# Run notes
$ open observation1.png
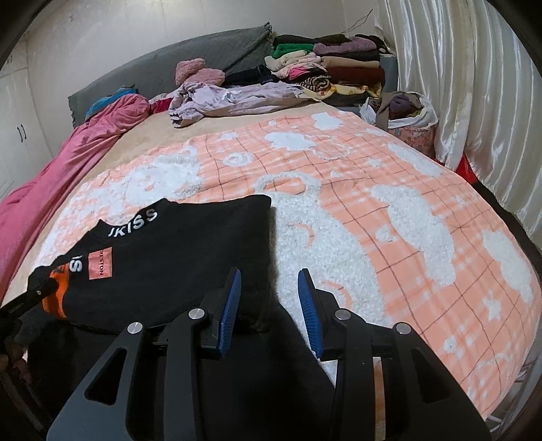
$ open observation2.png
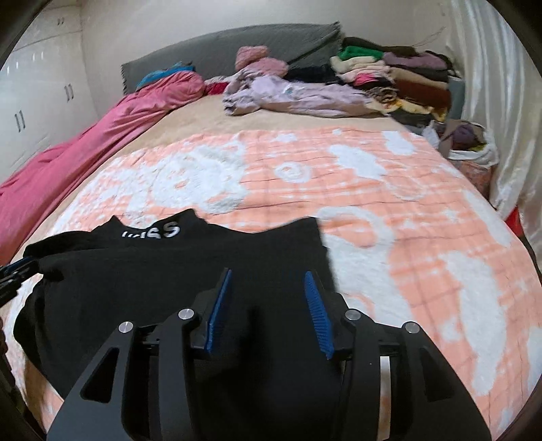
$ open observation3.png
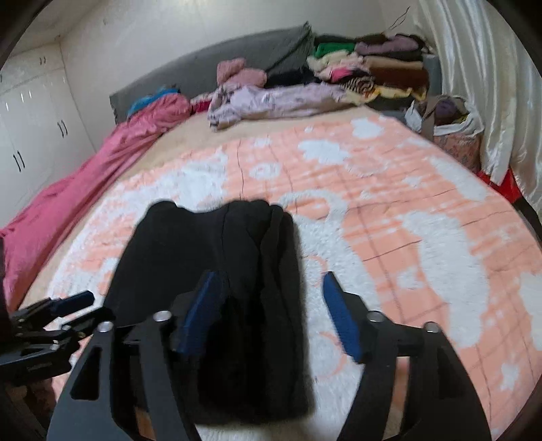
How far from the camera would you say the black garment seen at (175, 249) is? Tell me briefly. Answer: Looks like 19.6 centimetres.
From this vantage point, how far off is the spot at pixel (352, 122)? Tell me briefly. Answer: Depth: 51.0 centimetres.
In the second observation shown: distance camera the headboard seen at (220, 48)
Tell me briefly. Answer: Roughly 132.1 centimetres.
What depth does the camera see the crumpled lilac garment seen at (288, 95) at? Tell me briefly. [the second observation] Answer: It's 69.3 centimetres away.
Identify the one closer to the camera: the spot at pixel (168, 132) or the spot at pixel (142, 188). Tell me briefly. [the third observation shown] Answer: The spot at pixel (142, 188) is closer.
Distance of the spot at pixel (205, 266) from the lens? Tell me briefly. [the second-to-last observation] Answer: That's 18.5 centimetres.
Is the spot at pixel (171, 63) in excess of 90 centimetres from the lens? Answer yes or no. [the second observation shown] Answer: Yes.
